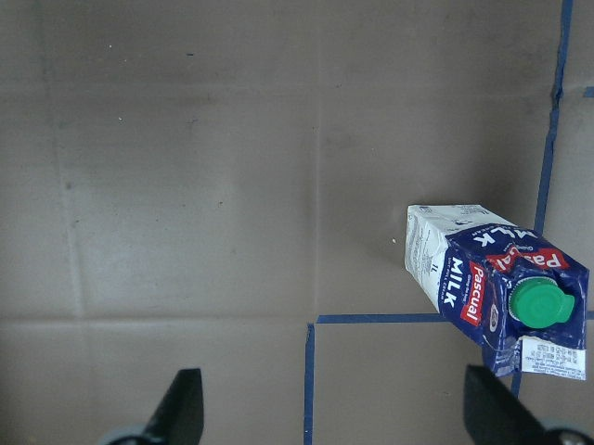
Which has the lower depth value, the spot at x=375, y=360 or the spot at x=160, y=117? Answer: The spot at x=160, y=117.
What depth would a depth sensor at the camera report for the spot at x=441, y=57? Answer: About 407 mm.
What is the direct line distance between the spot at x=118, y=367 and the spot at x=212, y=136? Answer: About 274 mm.
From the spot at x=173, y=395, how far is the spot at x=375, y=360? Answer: Just about 387 mm.
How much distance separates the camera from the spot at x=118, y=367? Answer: Around 473 mm.
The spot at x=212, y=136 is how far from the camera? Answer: Roughly 418 mm.
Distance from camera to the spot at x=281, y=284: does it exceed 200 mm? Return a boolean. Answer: True
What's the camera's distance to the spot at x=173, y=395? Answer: Approximately 126 mm.
